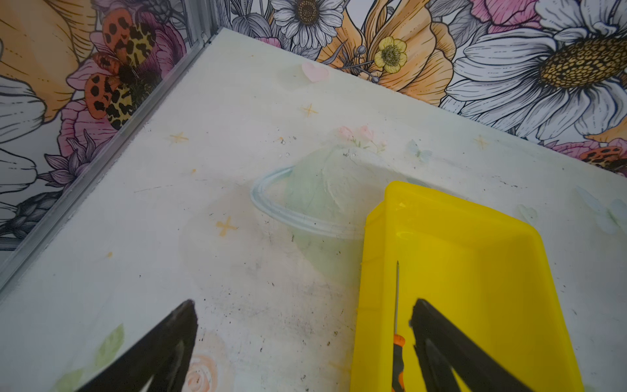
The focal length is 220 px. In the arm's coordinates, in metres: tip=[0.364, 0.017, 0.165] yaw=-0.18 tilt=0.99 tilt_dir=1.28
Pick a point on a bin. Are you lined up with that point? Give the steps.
Bin: at (475, 258)
Spot straight below the gripper: (278, 320)
Gap right in the image ≈ 0.256 m
Gap up in the image ≈ 0.065 m
Image right, in the arm's axes = (cos(yaw), sin(yaw)) = (cos(-0.18), sin(-0.18)) = (0.984, -0.179)
Image up, in the arm's axes = (-sin(yaw), cos(yaw)) = (0.179, 0.984)
Move = gap right * image right + gap up * image up = 0.256 * (0.984, -0.179) + 0.065 * (0.179, 0.984) = (0.264, 0.018) m
New position = tip + move = (0.364, 0.017) + (0.264, 0.018) = (0.628, 0.035) m
Distance to move = sqrt(0.264^2 + 0.018^2) = 0.265 m
Lined up (within 0.02 m)? 0.265 >= 0.02, so no
